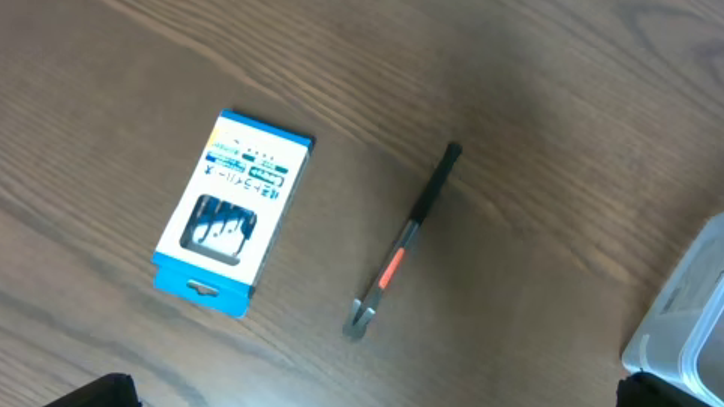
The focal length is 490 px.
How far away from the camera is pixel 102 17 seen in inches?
17.54

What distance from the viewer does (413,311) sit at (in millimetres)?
386

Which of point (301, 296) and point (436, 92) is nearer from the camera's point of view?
point (301, 296)

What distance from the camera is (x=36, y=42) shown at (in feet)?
1.43

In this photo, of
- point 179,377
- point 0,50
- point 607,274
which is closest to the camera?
point 179,377

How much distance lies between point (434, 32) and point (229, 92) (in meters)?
0.19

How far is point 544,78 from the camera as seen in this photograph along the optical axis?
445 mm

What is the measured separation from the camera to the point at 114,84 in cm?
42.9

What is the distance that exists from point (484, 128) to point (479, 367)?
203 millimetres

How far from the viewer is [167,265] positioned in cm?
37.0

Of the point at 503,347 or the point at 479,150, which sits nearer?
the point at 503,347

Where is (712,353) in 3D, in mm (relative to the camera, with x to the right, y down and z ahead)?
(290, 124, 384)

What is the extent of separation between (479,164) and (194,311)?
264 mm

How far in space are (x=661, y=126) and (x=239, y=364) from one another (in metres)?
0.42

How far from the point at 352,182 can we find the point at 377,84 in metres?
0.09

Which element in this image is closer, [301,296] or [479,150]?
[301,296]

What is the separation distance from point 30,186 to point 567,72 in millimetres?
472

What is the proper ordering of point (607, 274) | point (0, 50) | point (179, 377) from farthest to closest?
point (0, 50), point (607, 274), point (179, 377)

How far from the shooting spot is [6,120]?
41.6cm

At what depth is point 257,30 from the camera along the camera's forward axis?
0.45 metres

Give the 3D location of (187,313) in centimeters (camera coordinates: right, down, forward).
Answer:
(-13.5, 8.5, 38.0)

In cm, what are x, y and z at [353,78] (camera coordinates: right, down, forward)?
(-0.7, -11.0, 43.8)

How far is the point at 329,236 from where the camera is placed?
0.40m
